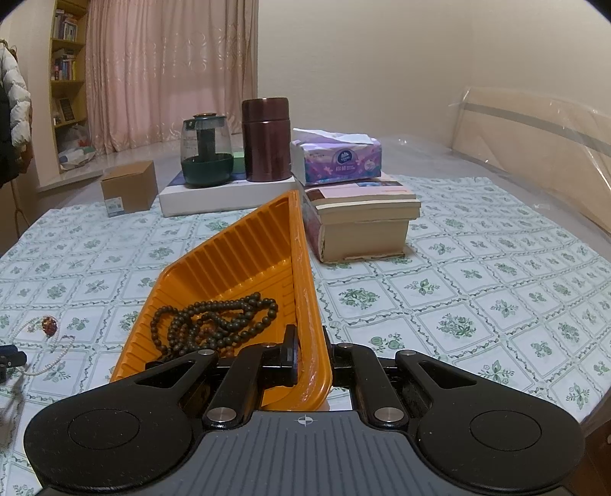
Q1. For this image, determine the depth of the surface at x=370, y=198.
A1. 39.6 centimeters.

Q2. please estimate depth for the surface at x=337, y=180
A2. Close to 43.1 centimeters.

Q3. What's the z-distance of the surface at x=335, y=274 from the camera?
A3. The camera is 41.1 centimeters from the surface at x=335, y=274.

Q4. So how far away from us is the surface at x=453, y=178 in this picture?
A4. The camera is 90.5 centimeters from the surface at x=453, y=178.

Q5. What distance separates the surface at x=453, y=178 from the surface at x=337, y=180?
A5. 70.5 centimeters or so.

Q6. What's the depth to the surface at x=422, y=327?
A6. It's about 31.3 centimeters away.

